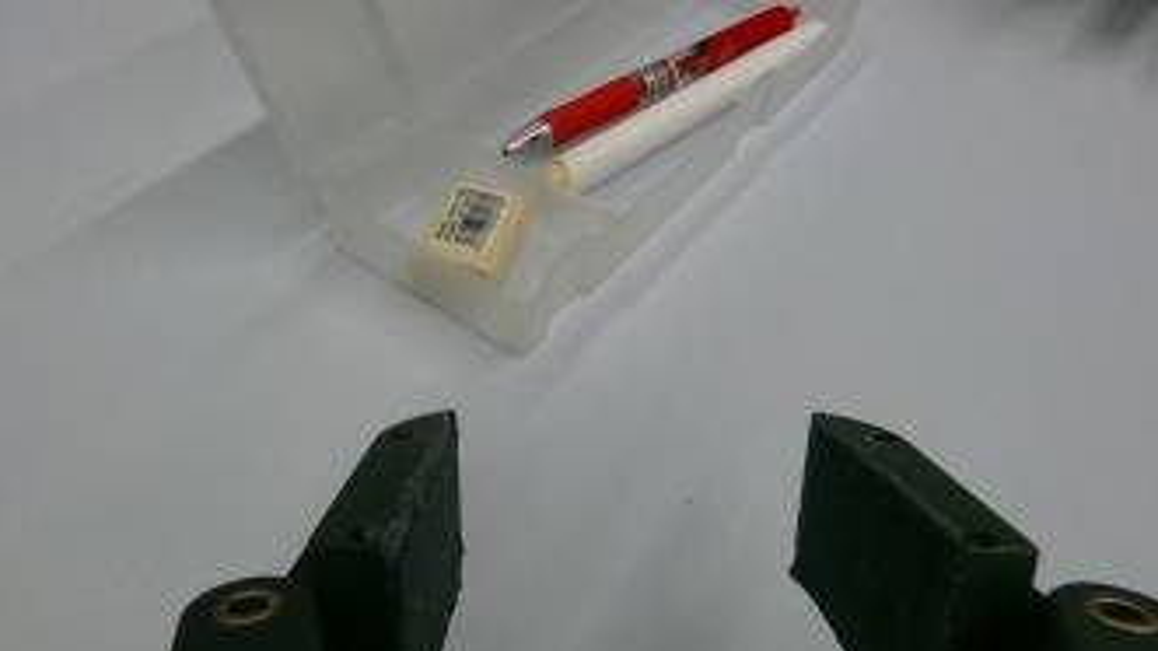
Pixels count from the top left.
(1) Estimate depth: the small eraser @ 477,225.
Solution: 20.3 centimeters
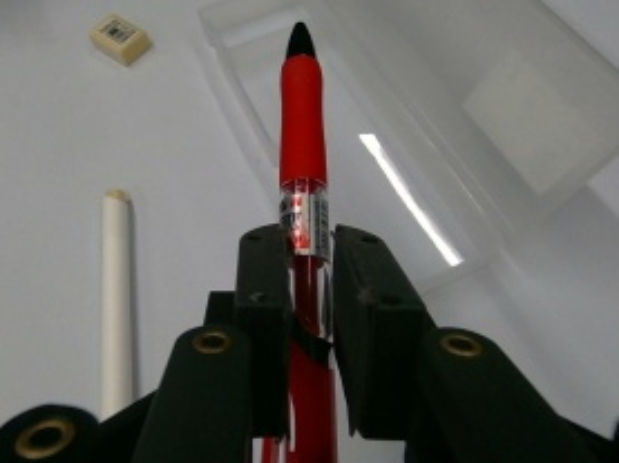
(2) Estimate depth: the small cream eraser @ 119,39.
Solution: 29.8 centimeters
